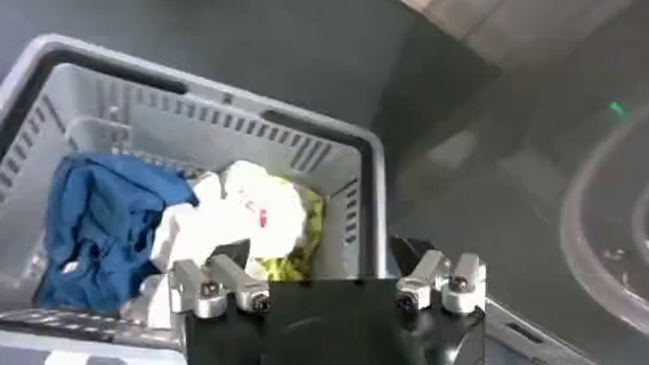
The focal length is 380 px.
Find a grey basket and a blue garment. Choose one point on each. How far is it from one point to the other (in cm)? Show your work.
Grey basket: pixel (171, 116), depth: about 51.0 cm
Blue garment: pixel (107, 219), depth: about 47.6 cm
Offset in the image plane: about 15.1 cm
Depth offset = 51.0 - 47.6 = 3.4 cm
Distance = sqrt(offset in the image plane^2 + depth offset^2) = sqrt(15.1^2 + 3.4^2) = 15.5 cm
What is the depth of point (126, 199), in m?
0.470
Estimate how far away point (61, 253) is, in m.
0.483
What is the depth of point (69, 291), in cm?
47.7
